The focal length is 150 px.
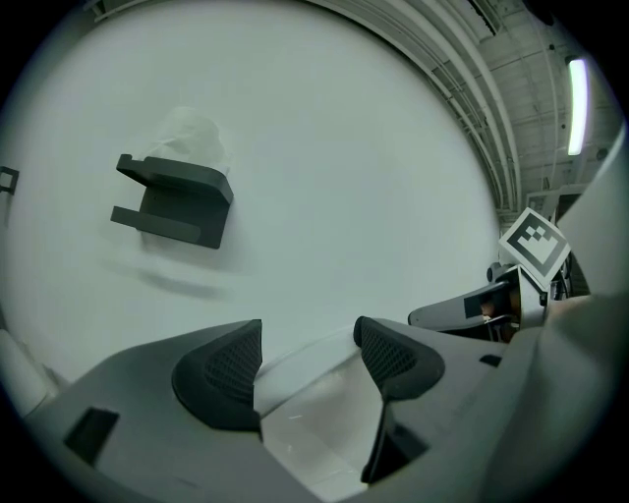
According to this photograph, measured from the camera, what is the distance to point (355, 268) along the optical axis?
327 millimetres

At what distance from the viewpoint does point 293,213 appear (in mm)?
271

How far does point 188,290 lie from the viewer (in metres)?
0.207

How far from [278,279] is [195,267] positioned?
0.489 feet

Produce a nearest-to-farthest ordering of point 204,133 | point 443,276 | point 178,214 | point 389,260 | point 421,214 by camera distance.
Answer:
point 204,133
point 178,214
point 389,260
point 421,214
point 443,276

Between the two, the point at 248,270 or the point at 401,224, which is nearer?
the point at 248,270

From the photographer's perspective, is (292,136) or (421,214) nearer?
(292,136)

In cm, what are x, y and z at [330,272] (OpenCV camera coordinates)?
(3.6, 4.9, 30.4)

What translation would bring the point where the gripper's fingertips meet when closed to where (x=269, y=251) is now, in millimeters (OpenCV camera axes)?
(-86, -50, 148)

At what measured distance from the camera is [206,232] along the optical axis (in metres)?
0.212

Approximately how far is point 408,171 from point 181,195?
0.591m

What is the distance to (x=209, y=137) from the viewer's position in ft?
0.546

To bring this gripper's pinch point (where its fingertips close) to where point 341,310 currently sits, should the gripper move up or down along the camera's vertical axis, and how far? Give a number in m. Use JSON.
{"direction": "down", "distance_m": 0.088}

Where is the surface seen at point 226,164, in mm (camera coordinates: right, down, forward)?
(-154, -150, 220)

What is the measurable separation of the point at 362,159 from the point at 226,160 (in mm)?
305

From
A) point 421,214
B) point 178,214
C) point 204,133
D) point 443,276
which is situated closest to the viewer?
point 204,133

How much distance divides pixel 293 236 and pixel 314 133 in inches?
9.35

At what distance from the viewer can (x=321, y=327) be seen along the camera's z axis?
0.302 metres

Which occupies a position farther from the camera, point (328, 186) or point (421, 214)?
point (421, 214)

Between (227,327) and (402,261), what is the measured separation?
0.444 m

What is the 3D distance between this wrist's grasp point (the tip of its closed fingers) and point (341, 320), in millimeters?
245

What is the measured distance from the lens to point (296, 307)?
11.00 inches

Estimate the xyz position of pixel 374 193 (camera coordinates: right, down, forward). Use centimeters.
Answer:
(15.5, -14.1, 34.4)

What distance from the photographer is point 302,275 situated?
28.2cm

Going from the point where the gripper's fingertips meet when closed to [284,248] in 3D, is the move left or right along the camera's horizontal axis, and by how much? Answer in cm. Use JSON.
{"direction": "left", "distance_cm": 6.1}

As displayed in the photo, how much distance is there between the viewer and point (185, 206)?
0.195m

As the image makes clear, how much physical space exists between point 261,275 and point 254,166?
200 mm
